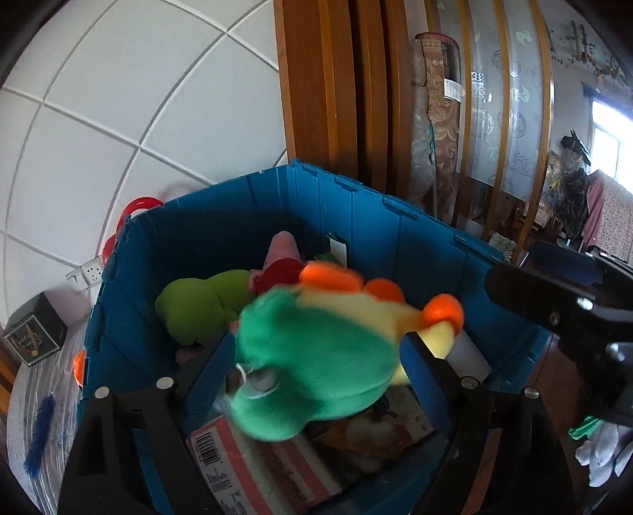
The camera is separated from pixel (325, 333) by 0.12m.
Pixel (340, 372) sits 0.11m from the camera.
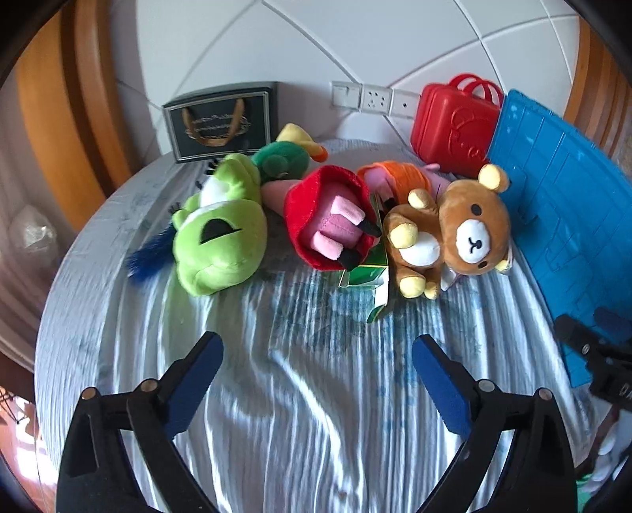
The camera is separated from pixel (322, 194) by 0.24m.
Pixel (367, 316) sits 0.30m from the camera.
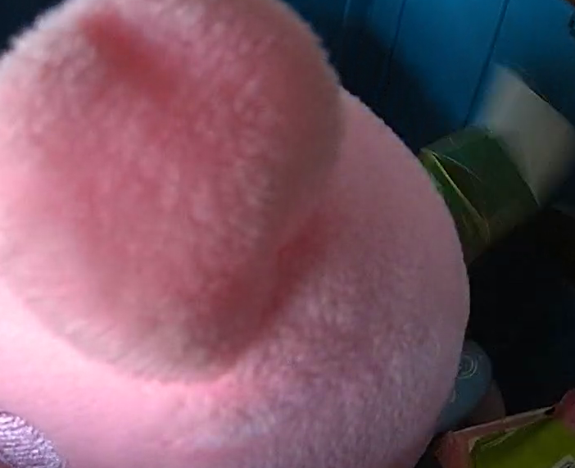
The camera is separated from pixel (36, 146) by 0.05m.
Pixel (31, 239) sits 0.05m from the camera.
